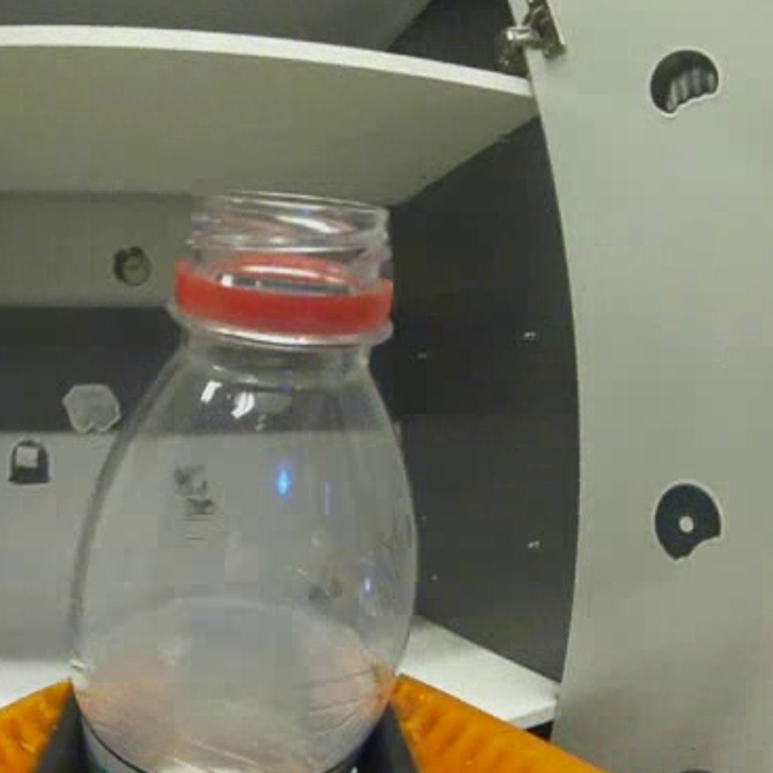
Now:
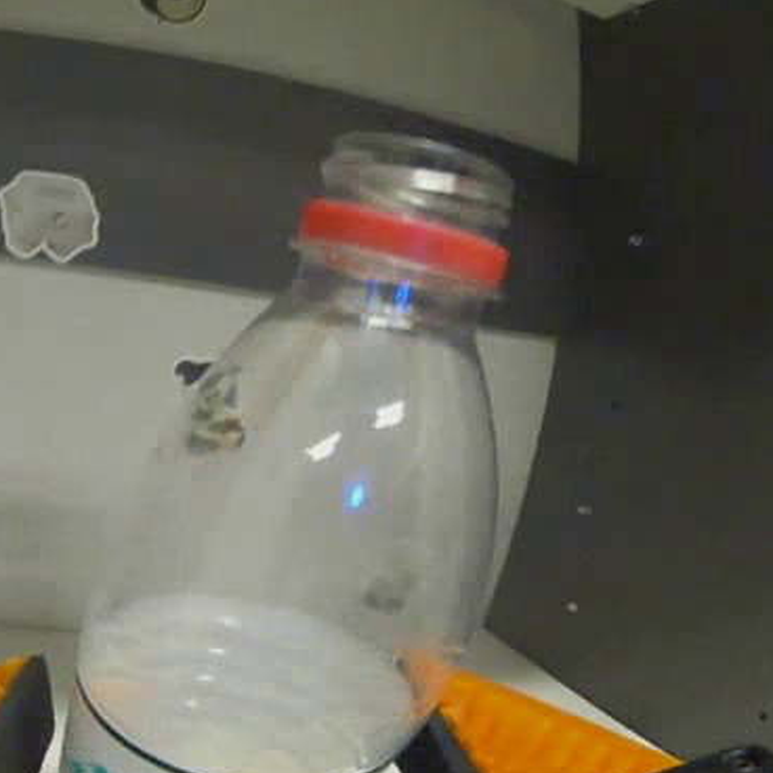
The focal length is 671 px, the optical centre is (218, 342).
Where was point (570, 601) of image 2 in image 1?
[432, 571]
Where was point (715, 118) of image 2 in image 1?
[445, 281]
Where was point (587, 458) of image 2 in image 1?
[420, 487]
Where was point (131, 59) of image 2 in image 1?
[117, 312]
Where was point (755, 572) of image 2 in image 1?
[500, 531]
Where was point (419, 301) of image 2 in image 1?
moved
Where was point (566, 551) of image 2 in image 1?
[423, 542]
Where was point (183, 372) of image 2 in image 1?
[177, 476]
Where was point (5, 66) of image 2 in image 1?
[49, 327]
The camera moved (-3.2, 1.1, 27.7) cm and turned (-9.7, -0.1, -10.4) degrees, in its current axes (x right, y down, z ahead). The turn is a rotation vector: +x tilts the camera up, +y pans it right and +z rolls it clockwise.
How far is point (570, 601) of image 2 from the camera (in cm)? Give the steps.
Match in image 1: (432, 571)
Lens distortion: too large to triangulate
Depth by eye ≈ 29.8 cm
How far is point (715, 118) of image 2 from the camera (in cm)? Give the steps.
Match in image 1: (445, 281)
Lens distortion: too large to triangulate
Depth by eye ≈ 23.8 cm
